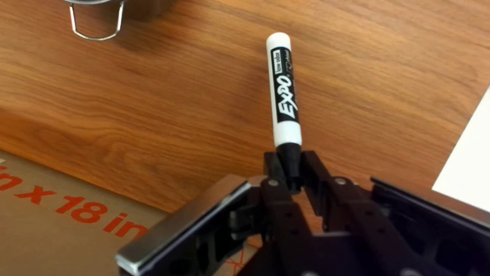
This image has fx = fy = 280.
Before the grasp: does the marker fit within a 1.3 inches grip aperture? Yes or no?

Yes

